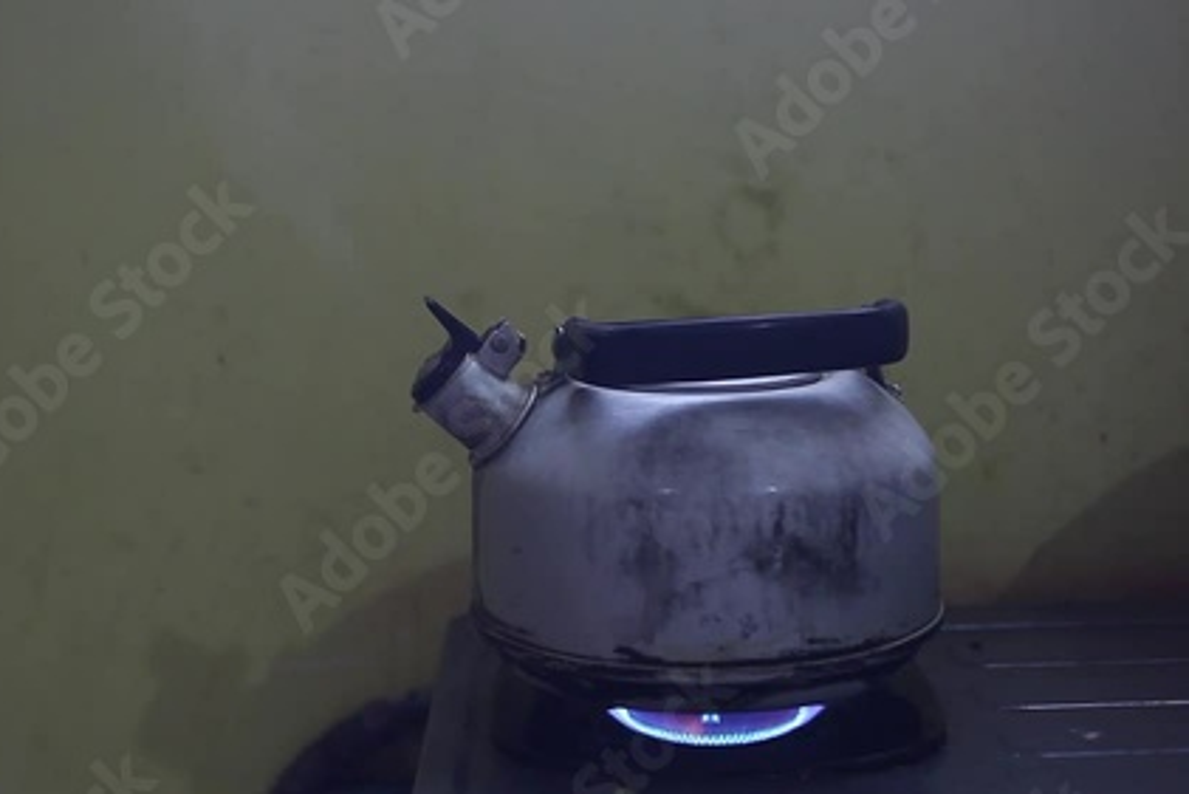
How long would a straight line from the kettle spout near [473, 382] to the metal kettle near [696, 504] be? 12.4 centimeters.
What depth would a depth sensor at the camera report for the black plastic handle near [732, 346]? 90.0 centimeters.
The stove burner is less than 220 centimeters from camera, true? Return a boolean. True
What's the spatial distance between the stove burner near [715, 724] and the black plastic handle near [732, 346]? 17.1 centimeters.
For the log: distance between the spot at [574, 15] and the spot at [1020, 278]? 29.2 centimeters.
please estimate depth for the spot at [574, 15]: 115.3 centimeters.
